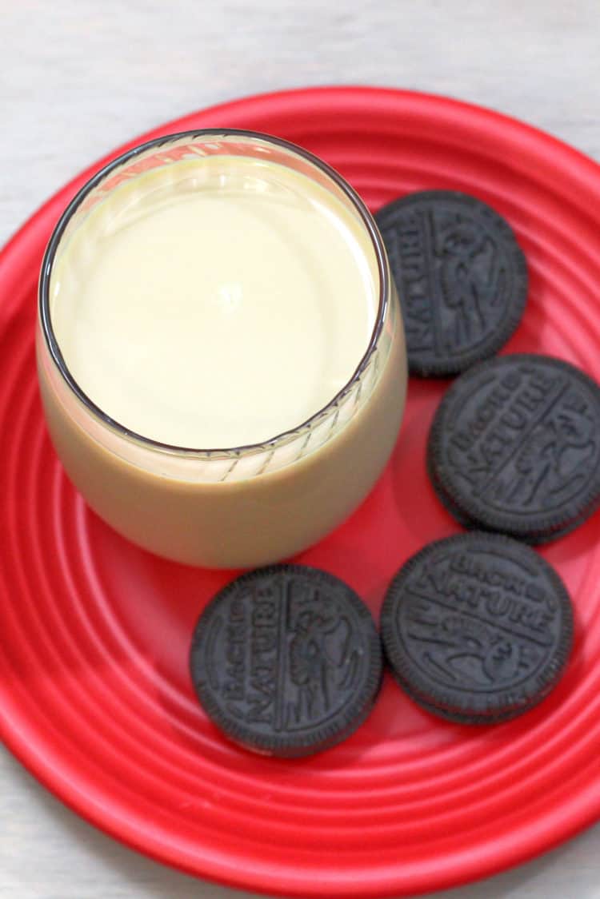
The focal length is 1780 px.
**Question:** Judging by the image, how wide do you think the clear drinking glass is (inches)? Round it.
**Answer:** 3 inches.

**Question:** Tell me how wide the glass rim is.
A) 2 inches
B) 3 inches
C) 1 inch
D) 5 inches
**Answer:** B

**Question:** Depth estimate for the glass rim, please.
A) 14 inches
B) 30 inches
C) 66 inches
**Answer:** A

